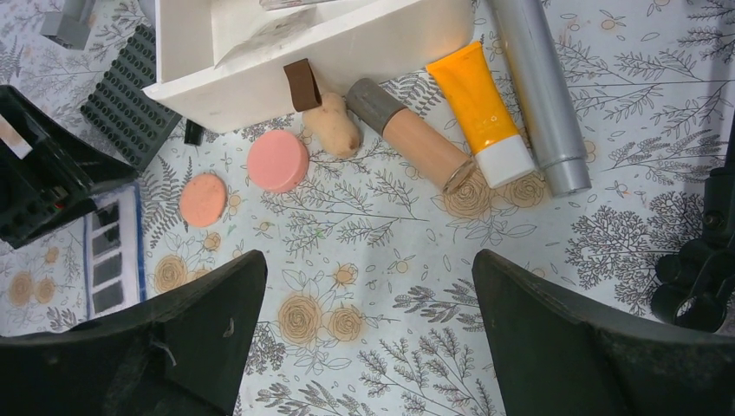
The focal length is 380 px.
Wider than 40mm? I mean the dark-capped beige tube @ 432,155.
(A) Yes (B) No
(B) No
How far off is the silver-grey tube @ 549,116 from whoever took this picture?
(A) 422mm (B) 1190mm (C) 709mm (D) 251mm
(D) 251mm
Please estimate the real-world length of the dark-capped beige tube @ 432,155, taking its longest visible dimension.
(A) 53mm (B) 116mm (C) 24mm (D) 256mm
(B) 116mm
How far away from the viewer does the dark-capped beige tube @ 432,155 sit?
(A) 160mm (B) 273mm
(B) 273mm
